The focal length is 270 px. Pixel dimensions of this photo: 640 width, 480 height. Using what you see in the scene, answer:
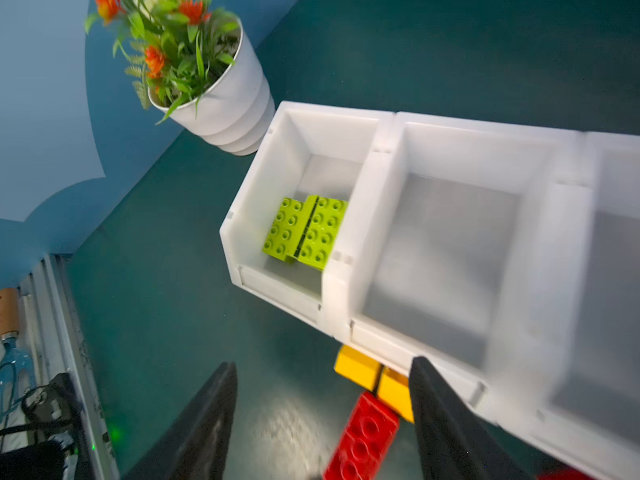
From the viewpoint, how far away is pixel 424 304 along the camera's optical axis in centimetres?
24.5

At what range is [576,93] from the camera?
0.253 metres

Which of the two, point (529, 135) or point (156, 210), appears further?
point (156, 210)

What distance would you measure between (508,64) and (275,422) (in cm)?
41.4

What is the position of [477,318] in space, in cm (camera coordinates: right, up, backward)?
(12.9, -5.9, -23.0)

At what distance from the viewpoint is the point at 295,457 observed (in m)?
0.249

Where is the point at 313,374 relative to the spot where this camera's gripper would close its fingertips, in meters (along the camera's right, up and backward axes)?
(-0.003, -0.074, -0.166)

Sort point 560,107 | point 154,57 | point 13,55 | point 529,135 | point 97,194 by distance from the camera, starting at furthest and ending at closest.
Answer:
point 97,194
point 13,55
point 560,107
point 154,57
point 529,135

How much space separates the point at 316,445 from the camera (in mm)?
246

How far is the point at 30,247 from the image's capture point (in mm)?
425

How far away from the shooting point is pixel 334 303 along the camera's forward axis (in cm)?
21.1

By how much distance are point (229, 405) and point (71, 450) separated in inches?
14.55

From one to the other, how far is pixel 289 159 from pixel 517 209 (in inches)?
8.73

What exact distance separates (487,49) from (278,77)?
0.274 meters

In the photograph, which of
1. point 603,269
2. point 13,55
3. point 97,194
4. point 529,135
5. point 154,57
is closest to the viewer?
point 529,135

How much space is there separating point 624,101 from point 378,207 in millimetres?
243

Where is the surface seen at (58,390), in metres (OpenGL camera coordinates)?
(-0.326, -0.175, -0.338)

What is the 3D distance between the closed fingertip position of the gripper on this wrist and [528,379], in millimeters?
137

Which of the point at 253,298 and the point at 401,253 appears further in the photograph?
the point at 253,298

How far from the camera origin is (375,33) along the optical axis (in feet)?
1.166

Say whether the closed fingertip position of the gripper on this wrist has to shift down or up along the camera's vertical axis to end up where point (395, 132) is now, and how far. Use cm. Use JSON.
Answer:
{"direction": "up", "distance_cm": 12.6}

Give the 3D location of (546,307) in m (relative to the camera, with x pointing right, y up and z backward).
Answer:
(0.125, -0.035, -0.155)

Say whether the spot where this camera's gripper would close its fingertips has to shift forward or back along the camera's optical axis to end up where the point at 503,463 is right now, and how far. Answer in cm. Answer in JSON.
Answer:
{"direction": "back", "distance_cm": 3.7}

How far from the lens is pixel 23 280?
0.447 m

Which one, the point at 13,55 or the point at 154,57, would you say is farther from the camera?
the point at 13,55

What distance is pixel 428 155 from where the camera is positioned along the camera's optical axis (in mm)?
243

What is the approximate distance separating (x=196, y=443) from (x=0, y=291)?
1.993ft
